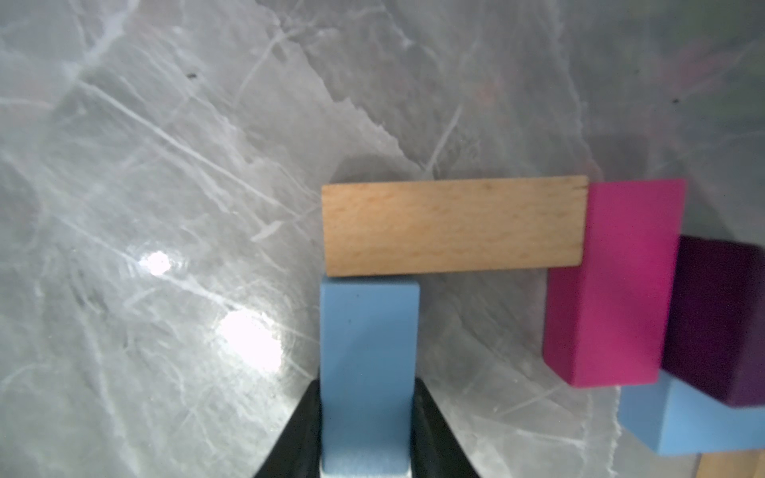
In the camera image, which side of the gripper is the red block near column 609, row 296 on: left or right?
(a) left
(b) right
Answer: (b)
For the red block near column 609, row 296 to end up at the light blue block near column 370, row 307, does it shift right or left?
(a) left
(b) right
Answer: (a)
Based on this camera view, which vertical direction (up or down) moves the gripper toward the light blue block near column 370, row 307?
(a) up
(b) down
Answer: (a)
